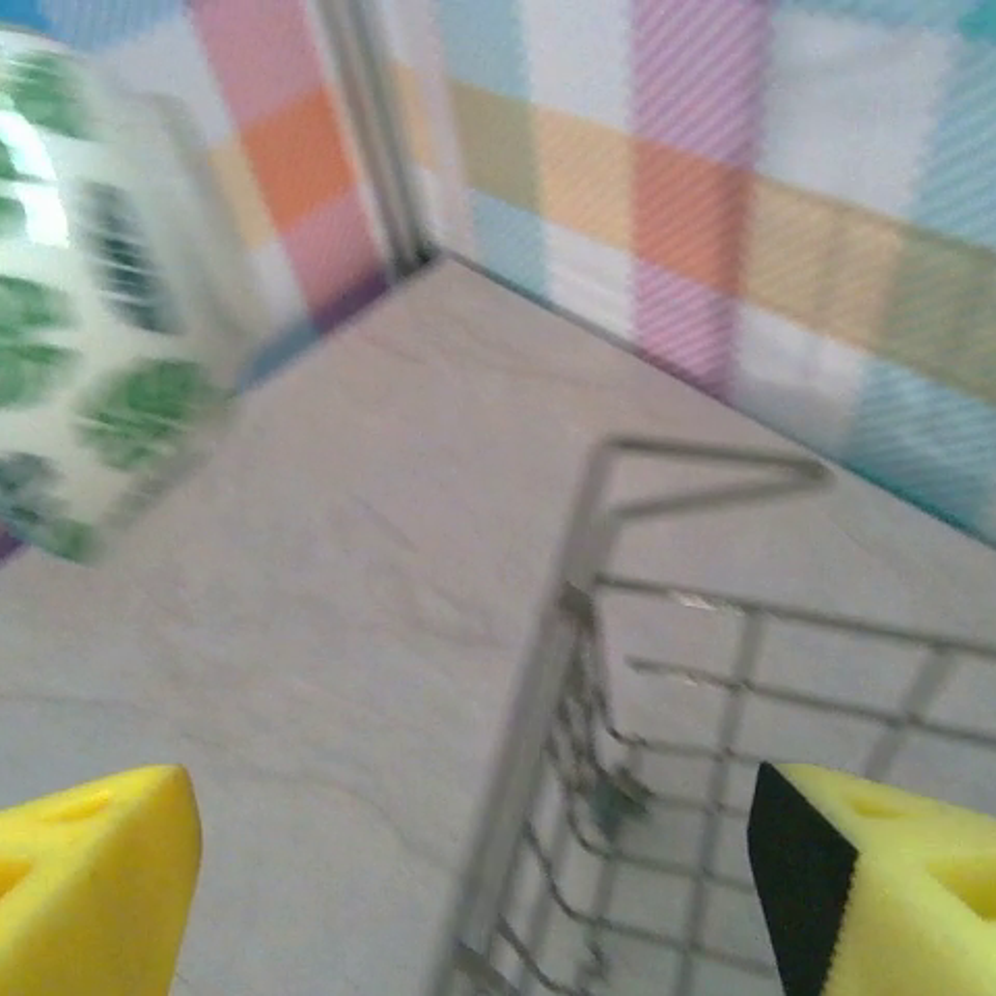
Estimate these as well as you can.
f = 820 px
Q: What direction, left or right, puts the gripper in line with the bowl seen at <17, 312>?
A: left
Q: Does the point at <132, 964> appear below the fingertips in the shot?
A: yes
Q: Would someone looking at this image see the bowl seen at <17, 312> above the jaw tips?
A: yes
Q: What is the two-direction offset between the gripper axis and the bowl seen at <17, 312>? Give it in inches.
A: left by 3.0, up by 1.6
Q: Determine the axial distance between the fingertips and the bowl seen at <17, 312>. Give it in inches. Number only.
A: 2.6
